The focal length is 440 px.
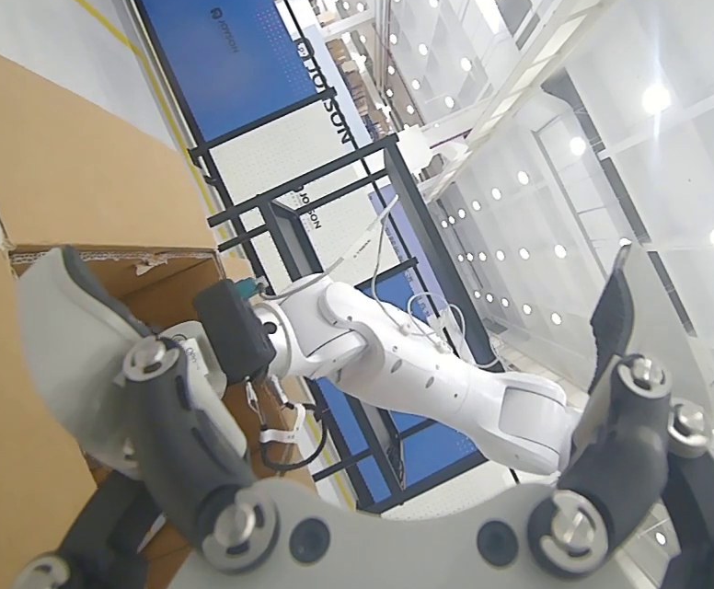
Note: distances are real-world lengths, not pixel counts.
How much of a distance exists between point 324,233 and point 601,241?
417.9cm

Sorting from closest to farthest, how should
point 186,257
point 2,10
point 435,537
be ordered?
point 435,537 → point 186,257 → point 2,10

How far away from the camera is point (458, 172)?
262.35 inches

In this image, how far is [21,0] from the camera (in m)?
1.818

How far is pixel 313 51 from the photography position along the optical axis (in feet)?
10.287

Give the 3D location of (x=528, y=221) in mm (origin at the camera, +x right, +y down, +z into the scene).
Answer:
(2601, -1089, 6401)

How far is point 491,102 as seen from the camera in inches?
212.60

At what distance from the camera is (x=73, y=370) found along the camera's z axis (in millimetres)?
80

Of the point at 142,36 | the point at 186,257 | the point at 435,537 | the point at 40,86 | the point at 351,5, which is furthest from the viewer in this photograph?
the point at 351,5

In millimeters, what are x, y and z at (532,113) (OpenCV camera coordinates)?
(2435, -2502, 5654)

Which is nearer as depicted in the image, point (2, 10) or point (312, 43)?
point (2, 10)

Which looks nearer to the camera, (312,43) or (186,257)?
(186,257)

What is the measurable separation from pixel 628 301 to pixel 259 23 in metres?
3.747

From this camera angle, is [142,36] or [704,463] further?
[142,36]

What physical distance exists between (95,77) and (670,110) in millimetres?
5094

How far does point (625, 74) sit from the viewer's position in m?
4.318

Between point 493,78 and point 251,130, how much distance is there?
3645 mm

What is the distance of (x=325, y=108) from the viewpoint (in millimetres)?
3193

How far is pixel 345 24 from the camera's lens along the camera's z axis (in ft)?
17.208

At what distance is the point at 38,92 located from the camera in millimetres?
275

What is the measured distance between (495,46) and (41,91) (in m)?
5.929

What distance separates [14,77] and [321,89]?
3.239 meters

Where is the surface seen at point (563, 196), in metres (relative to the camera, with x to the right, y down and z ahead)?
(2.857, -1.332, 5.725)
